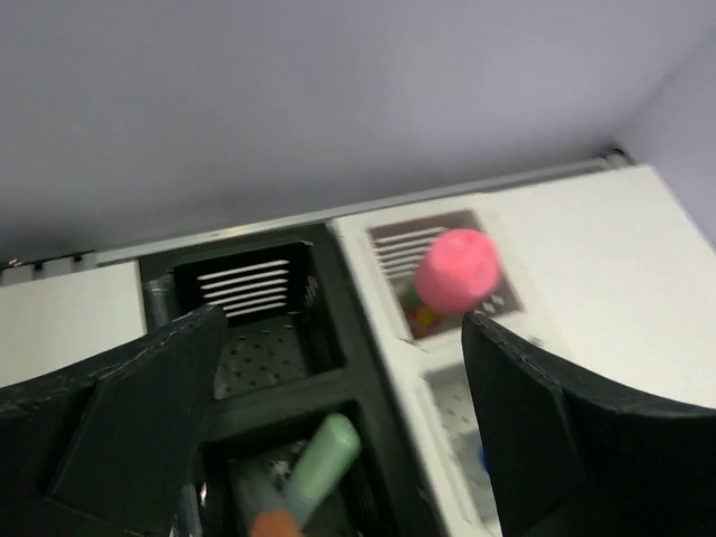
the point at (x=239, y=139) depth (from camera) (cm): 35.1
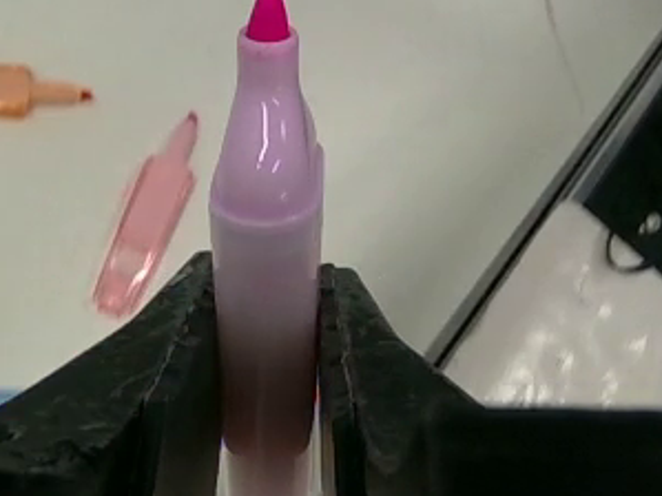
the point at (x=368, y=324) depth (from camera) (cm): 11.1
